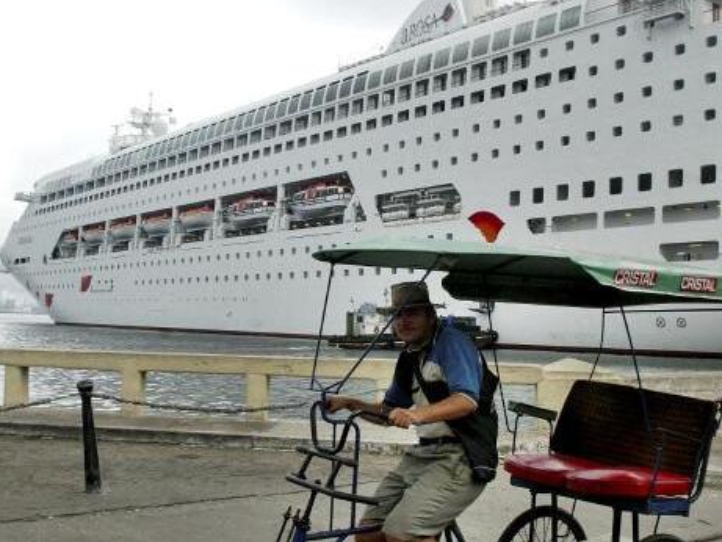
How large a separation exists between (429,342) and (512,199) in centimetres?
3132

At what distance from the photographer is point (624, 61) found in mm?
31191

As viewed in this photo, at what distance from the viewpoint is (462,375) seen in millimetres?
3375

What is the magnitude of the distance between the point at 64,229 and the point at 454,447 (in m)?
74.1

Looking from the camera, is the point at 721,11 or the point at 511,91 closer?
the point at 721,11

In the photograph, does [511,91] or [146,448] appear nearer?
[146,448]

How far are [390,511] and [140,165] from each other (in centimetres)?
6329

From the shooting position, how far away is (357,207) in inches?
1687

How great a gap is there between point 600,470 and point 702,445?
522 millimetres

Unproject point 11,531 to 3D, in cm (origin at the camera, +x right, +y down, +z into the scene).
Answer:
(-229, 171, 570)

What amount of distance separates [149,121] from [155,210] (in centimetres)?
2058

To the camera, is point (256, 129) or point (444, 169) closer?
point (444, 169)

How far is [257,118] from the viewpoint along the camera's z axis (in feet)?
172

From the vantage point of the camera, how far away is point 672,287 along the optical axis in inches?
155

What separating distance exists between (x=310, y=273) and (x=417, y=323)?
40.3 meters

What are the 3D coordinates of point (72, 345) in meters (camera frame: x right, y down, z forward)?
(-14.66, 3.79, 44.02)

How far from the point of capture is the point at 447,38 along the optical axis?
40.5 m

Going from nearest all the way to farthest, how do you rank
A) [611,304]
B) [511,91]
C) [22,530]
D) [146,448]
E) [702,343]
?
[611,304] < [22,530] < [146,448] < [702,343] < [511,91]

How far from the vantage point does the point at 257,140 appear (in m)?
52.1

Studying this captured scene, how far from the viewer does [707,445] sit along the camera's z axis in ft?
13.2

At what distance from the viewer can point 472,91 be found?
37.4 metres

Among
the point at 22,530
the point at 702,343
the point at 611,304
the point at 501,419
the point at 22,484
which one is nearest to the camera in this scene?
the point at 611,304

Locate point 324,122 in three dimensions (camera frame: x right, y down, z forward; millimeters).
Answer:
(-1955, -8145, 46549)
